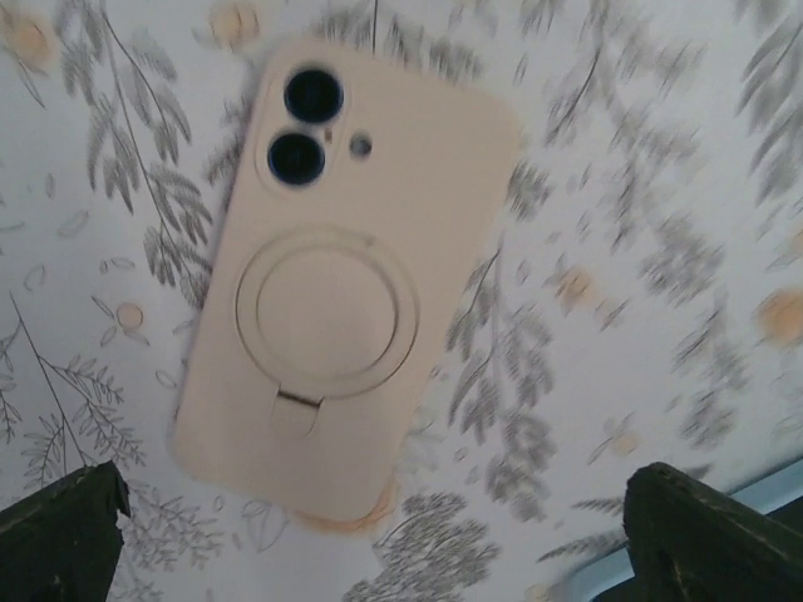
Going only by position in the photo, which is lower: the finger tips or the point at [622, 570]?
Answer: The point at [622, 570]
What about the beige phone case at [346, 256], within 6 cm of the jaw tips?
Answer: No
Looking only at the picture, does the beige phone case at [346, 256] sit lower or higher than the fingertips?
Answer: Higher
